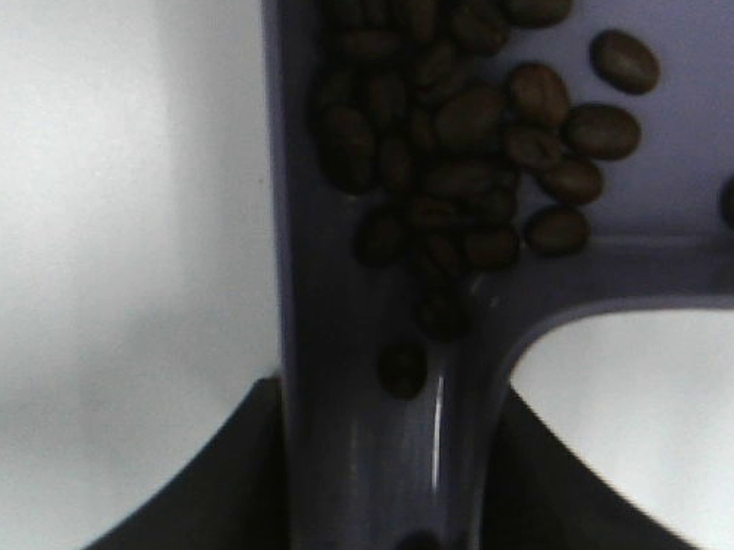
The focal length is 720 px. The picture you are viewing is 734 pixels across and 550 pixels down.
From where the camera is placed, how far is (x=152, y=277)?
0.123 metres

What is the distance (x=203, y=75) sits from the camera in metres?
0.113

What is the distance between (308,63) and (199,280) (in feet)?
0.136

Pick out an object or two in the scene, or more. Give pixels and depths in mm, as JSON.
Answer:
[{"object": "coffee beans", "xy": [461, 114], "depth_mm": 113}]

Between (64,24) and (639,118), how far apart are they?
3.63 inches

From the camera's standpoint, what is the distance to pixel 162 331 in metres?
0.127

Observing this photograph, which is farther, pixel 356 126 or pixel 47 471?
pixel 47 471

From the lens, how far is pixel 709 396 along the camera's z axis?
15.2 centimetres

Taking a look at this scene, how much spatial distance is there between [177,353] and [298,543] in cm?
3.8

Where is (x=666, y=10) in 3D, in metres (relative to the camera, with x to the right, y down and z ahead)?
(0.048, -0.043, 0.114)

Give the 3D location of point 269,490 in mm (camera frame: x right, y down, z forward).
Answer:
(-13, 29, 99)

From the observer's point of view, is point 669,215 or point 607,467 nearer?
point 669,215

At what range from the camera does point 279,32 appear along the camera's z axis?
11.2 centimetres

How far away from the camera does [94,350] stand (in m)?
0.126

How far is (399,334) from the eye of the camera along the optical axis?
12.8 cm

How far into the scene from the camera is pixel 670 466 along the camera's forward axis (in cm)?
15.6

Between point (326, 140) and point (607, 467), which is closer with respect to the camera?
point (326, 140)

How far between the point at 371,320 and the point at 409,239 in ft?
0.053
